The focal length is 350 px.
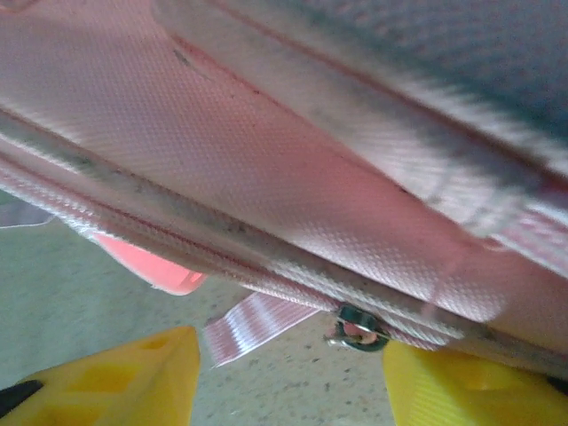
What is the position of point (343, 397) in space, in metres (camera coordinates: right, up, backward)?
(0.029, -0.091, -0.175)

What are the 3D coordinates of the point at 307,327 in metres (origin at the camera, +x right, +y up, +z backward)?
(0.012, -0.060, -0.186)

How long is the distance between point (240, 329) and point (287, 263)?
0.160m

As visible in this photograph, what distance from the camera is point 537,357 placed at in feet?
0.193

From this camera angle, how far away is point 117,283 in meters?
0.270

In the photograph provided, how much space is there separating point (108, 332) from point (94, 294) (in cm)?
3.5

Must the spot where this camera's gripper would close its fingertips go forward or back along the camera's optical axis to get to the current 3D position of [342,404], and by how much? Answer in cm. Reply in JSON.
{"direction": "forward", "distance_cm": 8.2}

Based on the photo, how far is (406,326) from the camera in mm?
65

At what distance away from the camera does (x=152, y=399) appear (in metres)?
0.067

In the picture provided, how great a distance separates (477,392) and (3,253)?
46.0cm

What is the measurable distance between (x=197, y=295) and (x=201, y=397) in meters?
0.064

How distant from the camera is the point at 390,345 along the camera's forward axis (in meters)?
0.089

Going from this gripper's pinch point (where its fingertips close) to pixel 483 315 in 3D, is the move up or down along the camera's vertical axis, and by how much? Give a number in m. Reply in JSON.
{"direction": "up", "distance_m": 0.018}

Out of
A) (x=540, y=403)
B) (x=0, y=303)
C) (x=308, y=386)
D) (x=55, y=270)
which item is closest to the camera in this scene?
(x=540, y=403)

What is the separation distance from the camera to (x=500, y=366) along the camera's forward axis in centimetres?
6.8

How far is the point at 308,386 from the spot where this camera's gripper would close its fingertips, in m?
0.108

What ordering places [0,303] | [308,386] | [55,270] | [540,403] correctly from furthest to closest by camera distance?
[0,303] → [55,270] → [308,386] → [540,403]

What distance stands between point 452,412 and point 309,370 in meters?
0.137

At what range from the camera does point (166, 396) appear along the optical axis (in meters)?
0.074

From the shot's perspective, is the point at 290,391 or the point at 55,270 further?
the point at 55,270

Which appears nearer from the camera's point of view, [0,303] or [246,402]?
[246,402]

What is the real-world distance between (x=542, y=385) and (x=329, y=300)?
0.130 ft

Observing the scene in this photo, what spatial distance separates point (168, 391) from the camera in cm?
7.5

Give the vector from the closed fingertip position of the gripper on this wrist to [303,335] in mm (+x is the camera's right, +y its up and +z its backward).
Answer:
(9, -29, -94)

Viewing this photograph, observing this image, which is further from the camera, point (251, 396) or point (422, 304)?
point (251, 396)

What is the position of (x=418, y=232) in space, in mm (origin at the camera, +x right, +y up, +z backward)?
(22, -3, -56)

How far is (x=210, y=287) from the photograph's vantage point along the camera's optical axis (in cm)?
22.2
